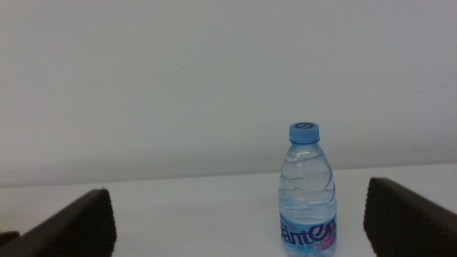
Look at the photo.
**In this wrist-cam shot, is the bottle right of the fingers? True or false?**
true

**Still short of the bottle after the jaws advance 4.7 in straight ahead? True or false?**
true

